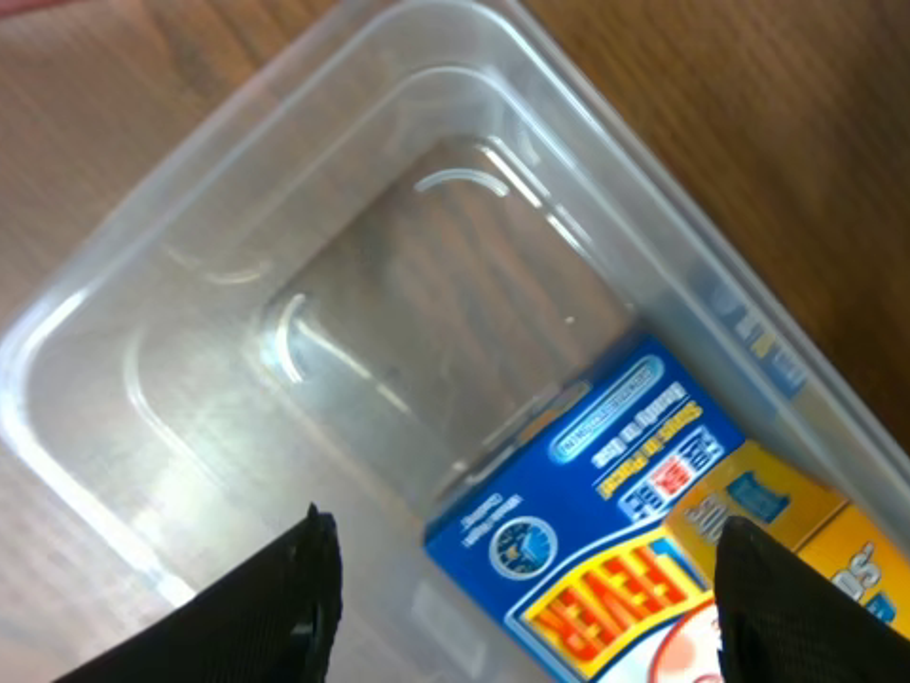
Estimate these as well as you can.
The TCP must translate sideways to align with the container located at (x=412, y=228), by forty-one millimetres left.
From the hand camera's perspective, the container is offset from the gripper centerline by seventeen millimetres up.
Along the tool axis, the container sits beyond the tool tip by one hundred forty millimetres.
